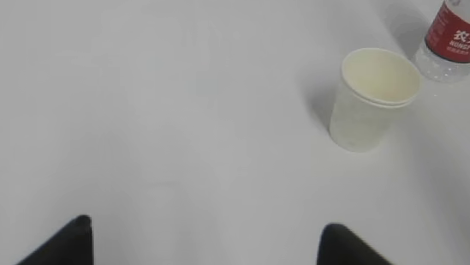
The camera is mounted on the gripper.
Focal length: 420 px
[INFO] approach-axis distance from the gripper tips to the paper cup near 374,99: 25.2 centimetres.
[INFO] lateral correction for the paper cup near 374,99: 14.6 centimetres right.
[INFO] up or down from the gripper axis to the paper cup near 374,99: Down.
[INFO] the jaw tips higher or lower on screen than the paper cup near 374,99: Lower.
